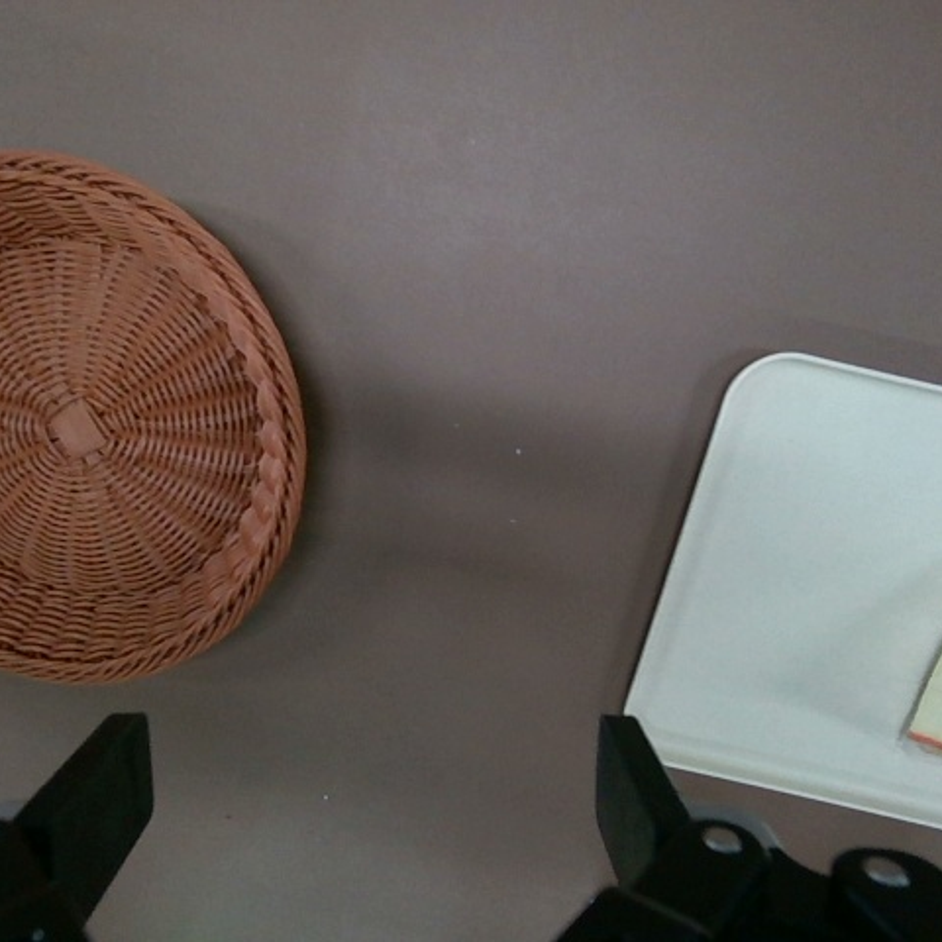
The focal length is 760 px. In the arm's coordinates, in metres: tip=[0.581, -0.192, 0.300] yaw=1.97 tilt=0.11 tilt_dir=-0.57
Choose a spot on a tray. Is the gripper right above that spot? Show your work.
Tray: pixel (825, 572)
Going straight down, the gripper lands at: (457, 457)
Offset right in the image ~ 0.218 m
Offset up in the image ~ -0.068 m
Image right, in the arm's axes = (cos(yaw), sin(yaw)) = (cos(1.97), sin(1.97)) = (-0.389, 0.921)
Image up, in the arm's axes = (-sin(yaw), cos(yaw)) = (-0.921, -0.389)
Move = offset right * image right + offset up * image up = 0.218 * (-0.389, 0.921) + (-0.068) * (-0.921, -0.389) = (-0.022, 0.227) m
New position = tip + move = (0.581, -0.192) + (-0.022, 0.227) = (0.559, 0.035) m
Length of the move = sqrt((-0.022)**2 + 0.227**2) = 0.228 m
Lined up (within 0.02 m)? 0.228 >= 0.02, so no
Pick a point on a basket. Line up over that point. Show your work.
Basket: pixel (50, 422)
Going straight down, the gripper lands at: (457, 457)
Offset right in the image ~ -0.240 m
Offset up in the image ~ 0.023 m
Image right, in the arm's axes = (cos(yaw), sin(yaw)) = (cos(1.97), sin(1.97)) = (-0.389, 0.921)
Image up, in the arm's axes = (-sin(yaw), cos(yaw)) = (-0.921, -0.389)
Move = offset right * image right + offset up * image up = -0.240 * (-0.389, 0.921) + 0.023 * (-0.921, -0.389) = (0.072, -0.230) m
New position = tip + move = (0.581, -0.192) + (0.072, -0.230) = (0.653, -0.422) m
Length of the move = sqrt(0.072**2 + (-0.230)**2) = 0.241 m
Lined up to begin with (within 0.02 m)? 0.241 >= 0.02, so no
